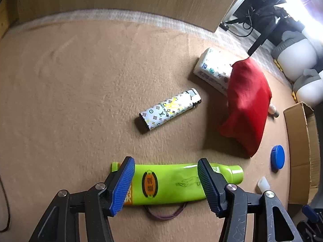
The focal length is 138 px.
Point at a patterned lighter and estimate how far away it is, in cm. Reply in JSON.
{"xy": [170, 110], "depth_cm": 18.0}
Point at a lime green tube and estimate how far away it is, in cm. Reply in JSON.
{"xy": [176, 183], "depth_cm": 13.6}
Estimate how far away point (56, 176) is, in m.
0.120
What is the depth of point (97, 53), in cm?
18.7
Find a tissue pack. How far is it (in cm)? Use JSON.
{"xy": [212, 70], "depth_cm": 20.7}
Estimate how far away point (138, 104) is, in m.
0.181
